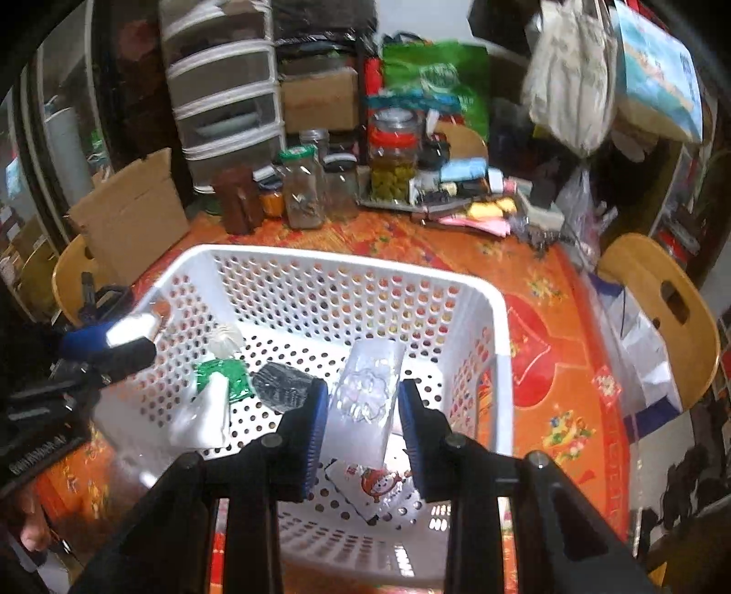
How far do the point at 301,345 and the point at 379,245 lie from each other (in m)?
0.23

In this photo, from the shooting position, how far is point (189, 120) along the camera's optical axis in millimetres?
403

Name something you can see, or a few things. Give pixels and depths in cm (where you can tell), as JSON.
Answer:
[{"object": "white perforated basket", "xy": [329, 262], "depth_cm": 23.4}, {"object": "green packet", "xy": [230, 373], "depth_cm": 27.2}, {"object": "clear plastic pack", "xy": [370, 392]}]

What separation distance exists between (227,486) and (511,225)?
54.2 cm

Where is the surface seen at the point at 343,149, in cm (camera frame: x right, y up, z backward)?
(-4.0, 35.0, -52.3)

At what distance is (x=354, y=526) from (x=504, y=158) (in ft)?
3.65

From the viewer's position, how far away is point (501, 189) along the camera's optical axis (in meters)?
0.51

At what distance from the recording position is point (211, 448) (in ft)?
0.73

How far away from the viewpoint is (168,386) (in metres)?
0.24

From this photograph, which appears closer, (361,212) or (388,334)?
(388,334)

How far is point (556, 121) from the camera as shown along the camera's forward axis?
0.43m

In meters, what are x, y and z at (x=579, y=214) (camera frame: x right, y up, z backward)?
(0.578, 0.264, -0.546)

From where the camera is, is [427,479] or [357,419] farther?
[357,419]

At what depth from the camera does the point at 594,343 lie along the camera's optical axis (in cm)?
30.2

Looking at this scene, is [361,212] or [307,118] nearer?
[361,212]

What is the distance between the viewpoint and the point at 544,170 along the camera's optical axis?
64.1cm

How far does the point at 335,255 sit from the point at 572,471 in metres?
0.33

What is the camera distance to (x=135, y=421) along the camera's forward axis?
0.615ft
